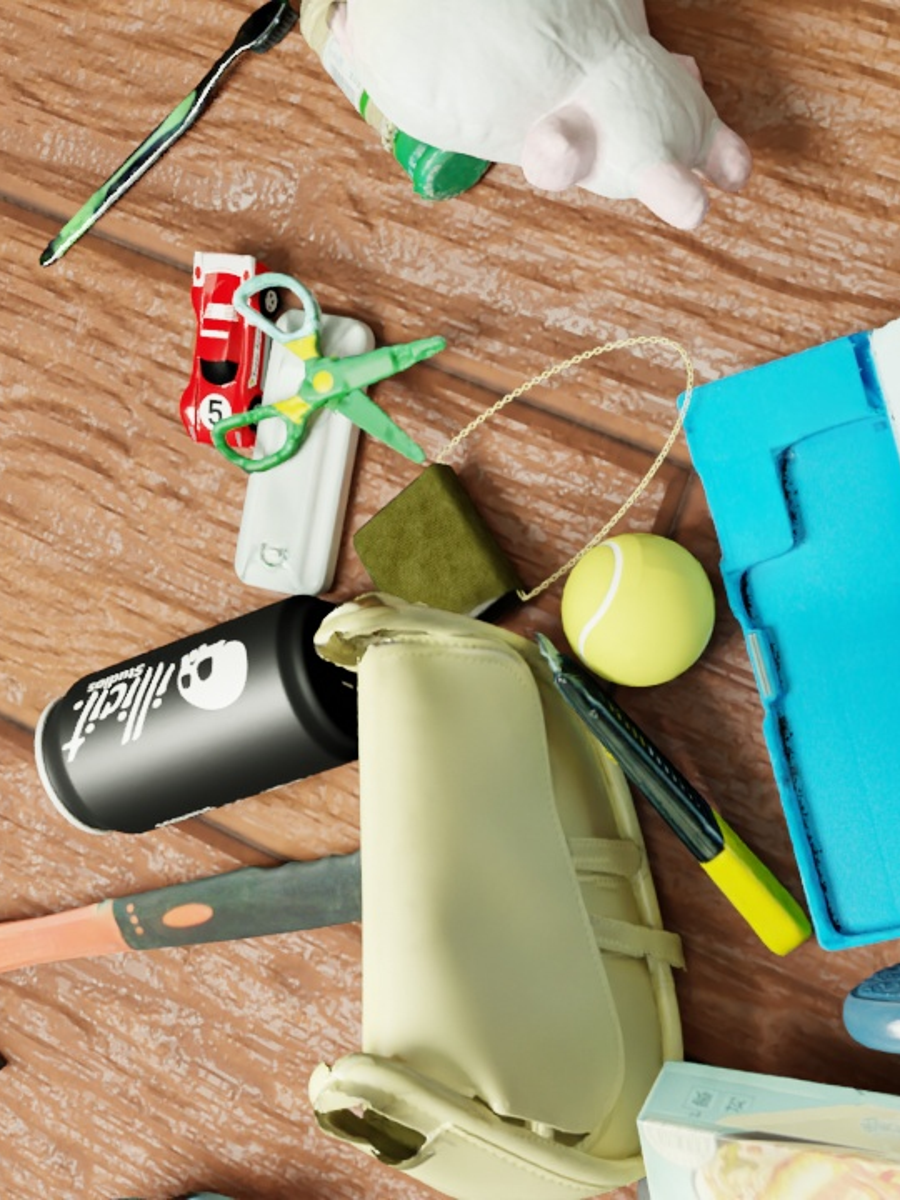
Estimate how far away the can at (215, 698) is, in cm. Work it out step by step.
Endpoints: (40, 778), (351, 674)
Physical size ≈ 15.2 cm
Size in the image = sqrt((351 - 40)^2 + (778 - 674)^2) = 328 px
Focal length ≈ 1530 px
Depth = focal length * physical size / size in the image = 1530 * 15.2 / 328 = 70.9 cm
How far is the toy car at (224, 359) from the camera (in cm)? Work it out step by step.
Endpoints: (229, 253), (209, 444)
Physical size ≈ 9.2 cm
Size in the image = sqrt((229 - 209)^2 + (444 - 253)^2) = 192 px
Depth = focal length * physical size / size in the image = 1530 * 9.2 / 192 = 73.3 cm
